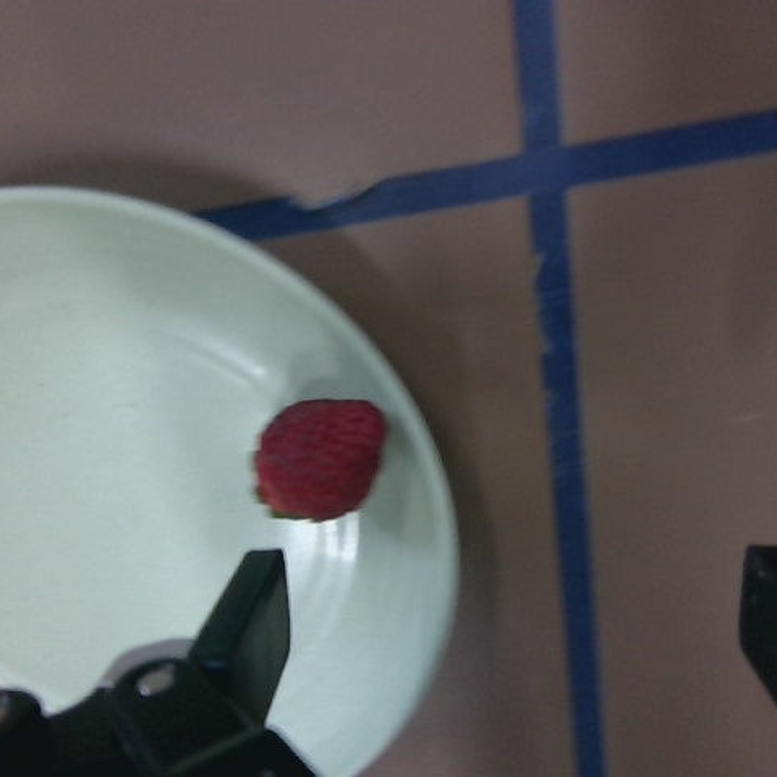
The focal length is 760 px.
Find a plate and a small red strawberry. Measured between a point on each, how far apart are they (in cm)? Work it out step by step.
Plate: pixel (118, 343), depth ≈ 19.8 cm
Small red strawberry: pixel (318, 457), depth ≈ 18.1 cm
Offset in the image plane ≈ 6.2 cm
Depth offset = 19.8 - 18.1 = 1.7 cm
Straight-line distance = sqrt(offset in the image plane^2 + depth offset^2) = sqrt(6.2^2 + 1.7^2) = 6.4 cm
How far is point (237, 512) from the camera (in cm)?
21.5
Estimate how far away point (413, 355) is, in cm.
20.2
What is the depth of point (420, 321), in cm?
19.9
